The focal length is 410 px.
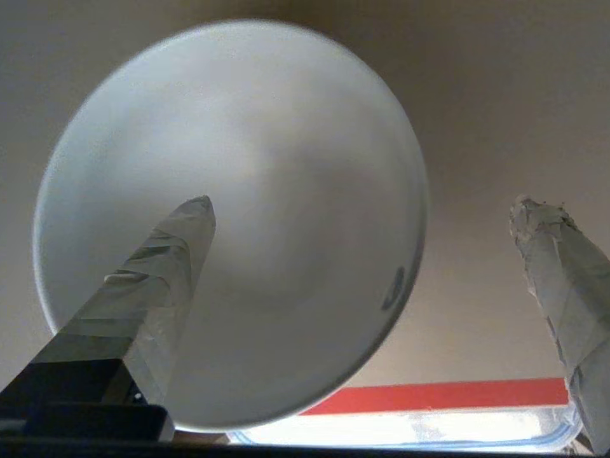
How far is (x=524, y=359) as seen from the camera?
150 mm

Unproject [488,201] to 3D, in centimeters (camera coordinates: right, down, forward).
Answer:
(7.8, -1.2, 16.8)

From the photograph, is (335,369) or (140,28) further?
(140,28)

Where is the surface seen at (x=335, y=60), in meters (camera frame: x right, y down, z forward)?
(0.010, -0.056, 0.136)

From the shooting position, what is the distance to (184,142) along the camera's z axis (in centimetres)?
16.8

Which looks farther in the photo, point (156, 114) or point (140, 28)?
point (140, 28)

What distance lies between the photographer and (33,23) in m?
0.24

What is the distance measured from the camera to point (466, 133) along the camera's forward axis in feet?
0.58

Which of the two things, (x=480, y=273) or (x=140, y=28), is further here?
(x=140, y=28)

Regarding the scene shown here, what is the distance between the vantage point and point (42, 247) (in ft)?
0.43

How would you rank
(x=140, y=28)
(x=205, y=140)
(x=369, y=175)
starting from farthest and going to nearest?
1. (x=140, y=28)
2. (x=205, y=140)
3. (x=369, y=175)

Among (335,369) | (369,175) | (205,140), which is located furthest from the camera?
(205,140)

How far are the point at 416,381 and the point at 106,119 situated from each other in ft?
0.49

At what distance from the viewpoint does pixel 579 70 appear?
17.0 cm

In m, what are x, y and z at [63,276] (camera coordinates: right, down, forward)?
(-0.075, 0.015, 0.133)

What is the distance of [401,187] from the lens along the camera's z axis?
0.13m

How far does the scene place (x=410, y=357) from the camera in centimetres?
16.1

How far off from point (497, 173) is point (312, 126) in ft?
0.27

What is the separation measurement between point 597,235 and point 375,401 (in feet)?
0.36

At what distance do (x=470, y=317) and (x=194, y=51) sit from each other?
0.476 feet

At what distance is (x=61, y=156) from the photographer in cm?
14.3

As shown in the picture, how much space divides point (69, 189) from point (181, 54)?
6.0cm

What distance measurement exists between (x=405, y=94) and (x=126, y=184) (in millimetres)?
123
